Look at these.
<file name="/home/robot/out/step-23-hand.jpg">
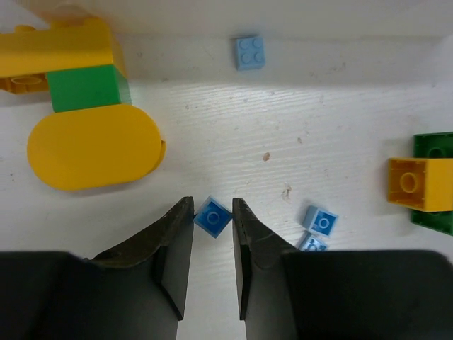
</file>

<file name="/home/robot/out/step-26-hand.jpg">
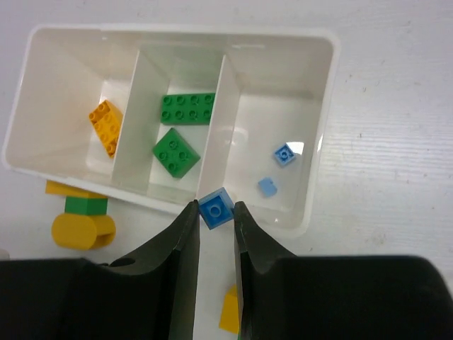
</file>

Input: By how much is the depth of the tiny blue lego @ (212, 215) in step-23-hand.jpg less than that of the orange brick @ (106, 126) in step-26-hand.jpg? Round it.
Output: 17 centimetres
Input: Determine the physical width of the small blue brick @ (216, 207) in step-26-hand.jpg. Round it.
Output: approx. 2 centimetres
